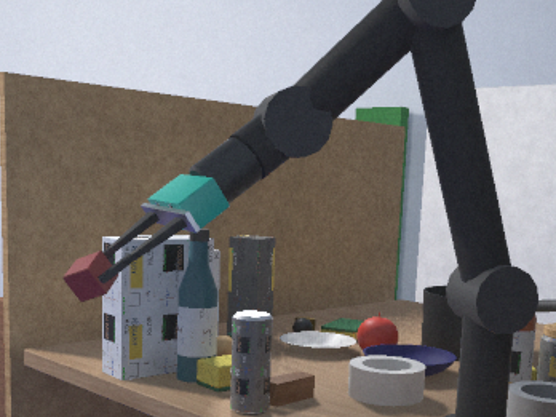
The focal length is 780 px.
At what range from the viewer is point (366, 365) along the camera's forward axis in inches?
45.90

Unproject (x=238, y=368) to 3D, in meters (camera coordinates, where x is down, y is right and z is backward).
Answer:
(0.210, -0.052, -1.020)

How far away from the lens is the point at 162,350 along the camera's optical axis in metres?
1.220

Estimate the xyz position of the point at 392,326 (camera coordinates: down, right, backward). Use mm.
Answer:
(212, 206, -1389)

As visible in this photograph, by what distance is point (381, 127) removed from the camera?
205.9 centimetres

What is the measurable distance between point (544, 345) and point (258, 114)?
0.611 metres

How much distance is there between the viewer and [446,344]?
1399mm

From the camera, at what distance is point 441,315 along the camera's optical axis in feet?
4.615

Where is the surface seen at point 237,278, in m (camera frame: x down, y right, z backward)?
(0.136, -0.078, -1.513)

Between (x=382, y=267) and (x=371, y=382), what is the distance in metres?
1.026

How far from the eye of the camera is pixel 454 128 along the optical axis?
847 mm

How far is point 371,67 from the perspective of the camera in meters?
0.865

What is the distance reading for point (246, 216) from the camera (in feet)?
5.751

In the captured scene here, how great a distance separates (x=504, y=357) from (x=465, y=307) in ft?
0.239

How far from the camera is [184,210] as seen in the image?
81.3cm
